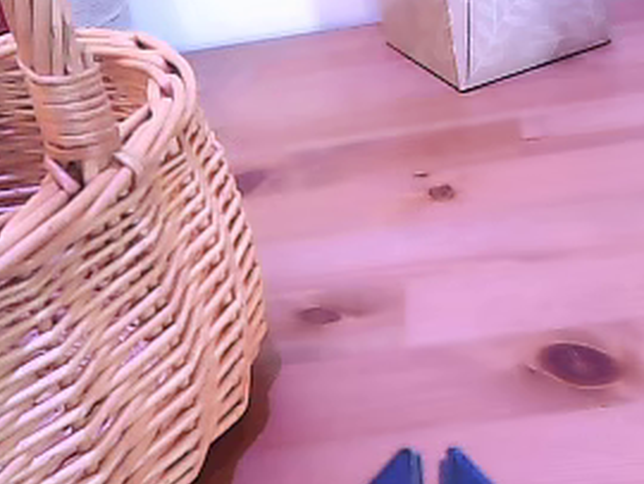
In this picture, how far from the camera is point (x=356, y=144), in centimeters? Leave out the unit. 55.9
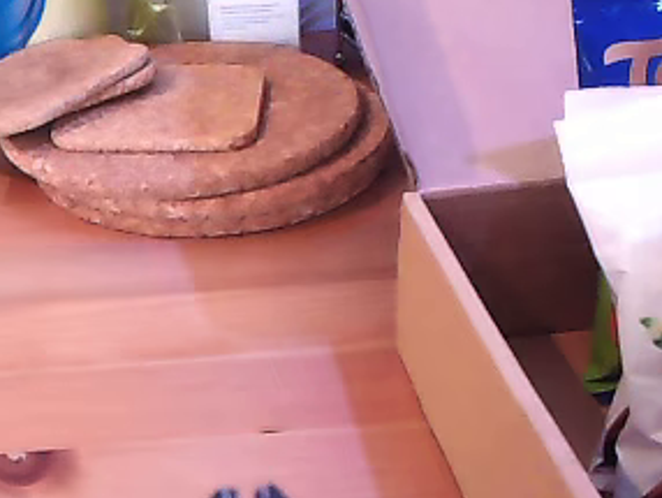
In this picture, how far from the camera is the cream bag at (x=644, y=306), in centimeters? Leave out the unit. 29.8
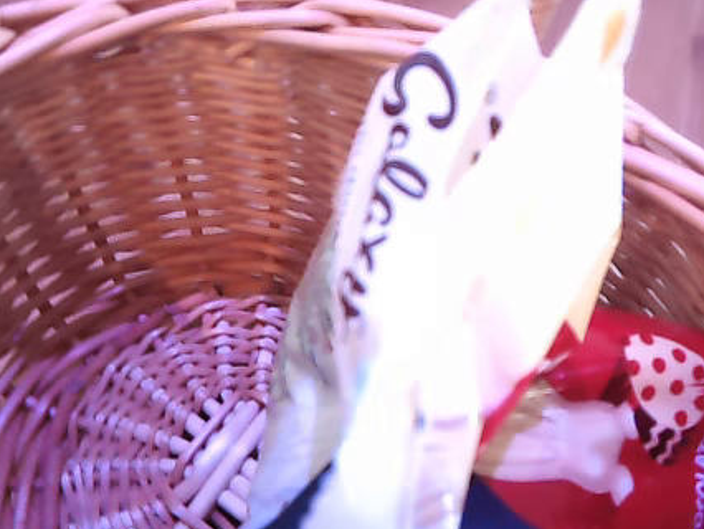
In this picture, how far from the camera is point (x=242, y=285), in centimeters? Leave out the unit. 25.4
